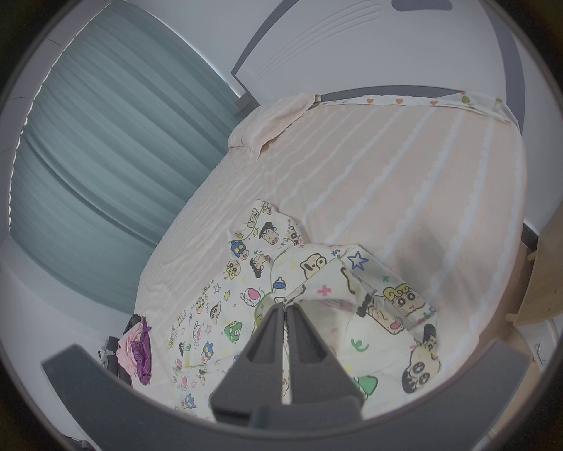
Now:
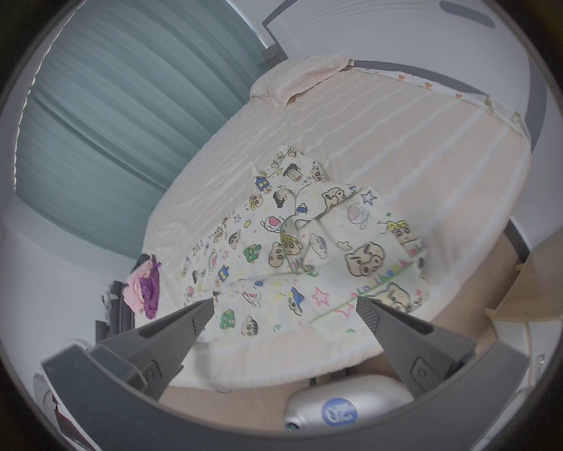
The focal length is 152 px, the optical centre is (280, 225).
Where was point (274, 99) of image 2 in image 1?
[249, 149]
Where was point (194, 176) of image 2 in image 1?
[179, 233]
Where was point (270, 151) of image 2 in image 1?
[245, 208]
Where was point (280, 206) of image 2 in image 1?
[258, 276]
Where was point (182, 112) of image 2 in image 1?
[166, 167]
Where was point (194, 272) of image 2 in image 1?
[181, 344]
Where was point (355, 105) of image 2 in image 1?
[328, 143]
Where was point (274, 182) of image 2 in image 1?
[250, 245]
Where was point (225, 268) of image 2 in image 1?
[209, 344]
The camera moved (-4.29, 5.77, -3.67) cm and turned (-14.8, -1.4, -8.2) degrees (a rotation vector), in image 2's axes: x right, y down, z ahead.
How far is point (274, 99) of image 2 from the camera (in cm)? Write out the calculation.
In image 1: (249, 149)
Lens distortion: too large to triangulate
Depth ≈ 59.4 cm
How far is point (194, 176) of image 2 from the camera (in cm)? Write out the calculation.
In image 1: (179, 233)
Lens distortion: too large to triangulate
Depth ≈ 83.2 cm
